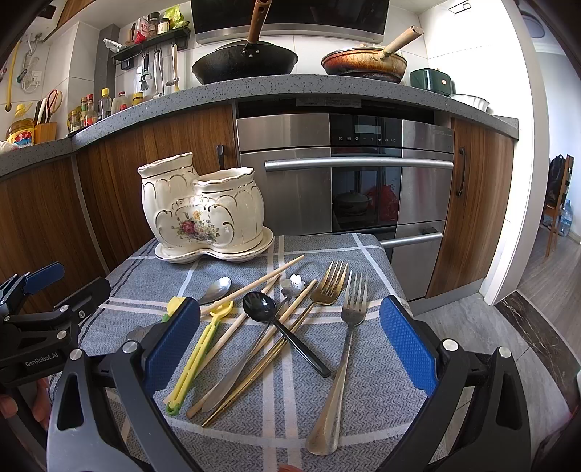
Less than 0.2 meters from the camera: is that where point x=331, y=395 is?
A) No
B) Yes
B

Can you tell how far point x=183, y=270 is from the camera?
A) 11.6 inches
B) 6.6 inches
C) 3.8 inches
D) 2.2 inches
A

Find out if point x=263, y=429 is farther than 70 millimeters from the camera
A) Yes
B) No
A

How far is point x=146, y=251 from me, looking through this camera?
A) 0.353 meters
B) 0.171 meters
A

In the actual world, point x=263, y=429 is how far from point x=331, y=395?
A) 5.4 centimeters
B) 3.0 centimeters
A

